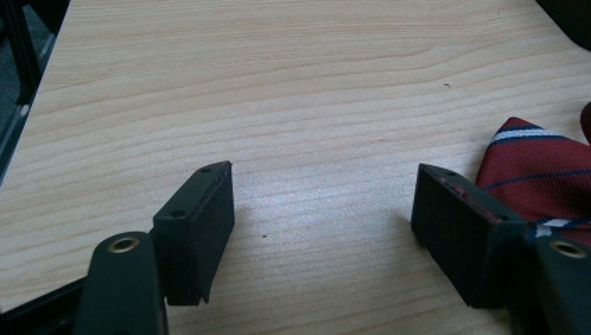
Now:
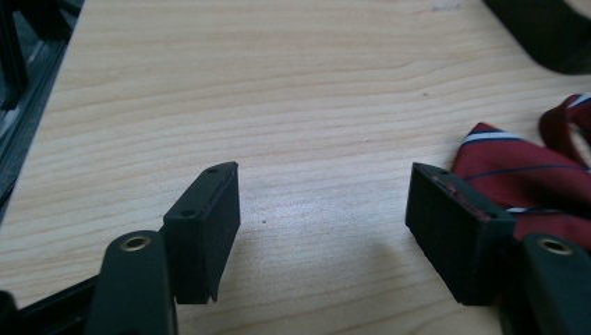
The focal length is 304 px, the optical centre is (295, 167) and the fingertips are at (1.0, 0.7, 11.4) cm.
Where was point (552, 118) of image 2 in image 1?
out of view
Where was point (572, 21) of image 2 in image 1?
out of view
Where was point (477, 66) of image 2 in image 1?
[507, 50]
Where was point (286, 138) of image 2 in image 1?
[289, 139]
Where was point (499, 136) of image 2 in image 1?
[535, 133]
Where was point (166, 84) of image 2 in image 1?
[159, 80]
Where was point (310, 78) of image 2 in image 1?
[316, 70]
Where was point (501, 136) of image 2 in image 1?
[536, 133]
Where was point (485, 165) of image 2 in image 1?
[518, 168]
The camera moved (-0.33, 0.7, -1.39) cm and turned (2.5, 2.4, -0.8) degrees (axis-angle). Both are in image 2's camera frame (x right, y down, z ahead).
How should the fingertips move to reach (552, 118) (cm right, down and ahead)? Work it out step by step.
Match in image 1: out of view, so can't triangulate
Estimated depth ≈ 13.5 cm
Right of the camera ≈ 11.6 cm
Down from the camera ≈ -2.2 cm
Offset = (right, down, depth) − fingertips = (11.6, -2.2, 13.5) − (1.0, 0.7, 11.4) = (10.6, -2.9, 2.1) cm
Would the fingertips close on that exact spot? no
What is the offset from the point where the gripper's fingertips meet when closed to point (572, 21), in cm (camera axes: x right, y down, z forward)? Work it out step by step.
Match in image 1: out of view, so can't triangulate
Estimated depth ≈ 15.6 cm
Right of the camera = (x − centre x) × depth ÷ focal length = (572 − 295) × 15.6 ÷ 304 = 14.2 cm
Down from the camera = (y − centre y) × depth ÷ focal length = (21 − 167) × 15.6 ÷ 304 = -7.5 cm
Offset = (right, down, depth) − fingertips = (14.2, -7.5, 15.6) − (1.0, 0.7, 11.4) = (13.2, -8.2, 4.2) cm
Would the fingertips close on that exact spot? no
